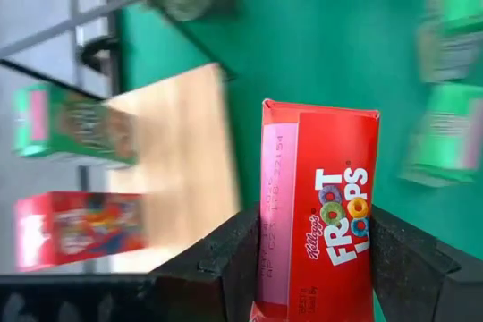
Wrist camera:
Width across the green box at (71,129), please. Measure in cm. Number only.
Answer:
7.6
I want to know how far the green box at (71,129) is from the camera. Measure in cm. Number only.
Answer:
31.4
